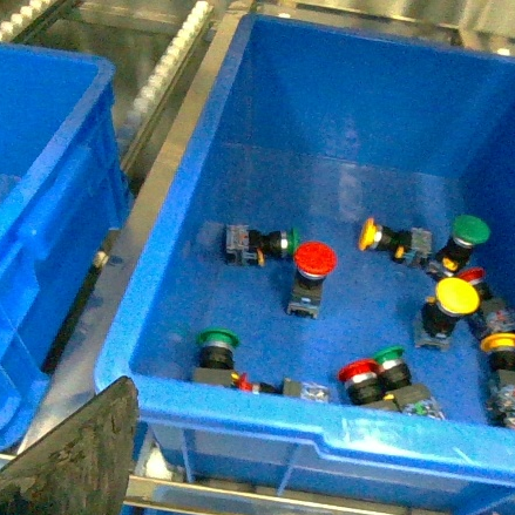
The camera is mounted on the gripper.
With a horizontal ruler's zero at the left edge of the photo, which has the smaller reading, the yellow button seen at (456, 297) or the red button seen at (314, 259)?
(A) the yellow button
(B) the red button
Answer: B
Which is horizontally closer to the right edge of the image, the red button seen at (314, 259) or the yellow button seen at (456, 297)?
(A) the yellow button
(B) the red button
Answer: A
